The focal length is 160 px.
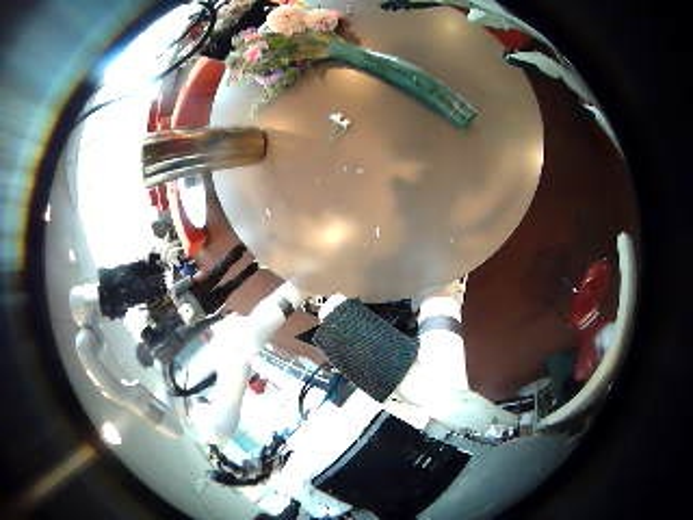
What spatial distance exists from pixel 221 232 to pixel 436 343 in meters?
2.82

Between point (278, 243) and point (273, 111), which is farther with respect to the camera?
point (278, 243)

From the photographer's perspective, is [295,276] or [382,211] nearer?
[382,211]

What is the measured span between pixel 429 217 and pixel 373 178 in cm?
12.2

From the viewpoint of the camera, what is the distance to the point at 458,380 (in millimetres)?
161

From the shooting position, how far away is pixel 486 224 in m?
0.22

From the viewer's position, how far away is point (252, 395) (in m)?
2.65

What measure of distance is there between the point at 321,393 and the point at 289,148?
142.13 inches

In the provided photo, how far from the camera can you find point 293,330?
8.038ft

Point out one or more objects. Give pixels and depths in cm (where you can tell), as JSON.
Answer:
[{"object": "bouquet", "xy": [325, 55]}, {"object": "vase", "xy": [206, 148], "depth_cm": 21.0}, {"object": "round table", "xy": [390, 196], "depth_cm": 27.8}]

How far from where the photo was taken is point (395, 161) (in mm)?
246

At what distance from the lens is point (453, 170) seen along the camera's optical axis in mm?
210

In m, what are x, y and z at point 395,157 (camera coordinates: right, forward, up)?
(0.091, 0.242, 0.167)

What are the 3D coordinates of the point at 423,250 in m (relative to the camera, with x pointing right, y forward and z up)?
(0.158, 0.294, 0.011)

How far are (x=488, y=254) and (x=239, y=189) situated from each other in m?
0.66

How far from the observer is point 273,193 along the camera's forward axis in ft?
1.29

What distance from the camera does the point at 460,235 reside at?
0.817 ft

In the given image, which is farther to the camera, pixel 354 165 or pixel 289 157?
pixel 289 157
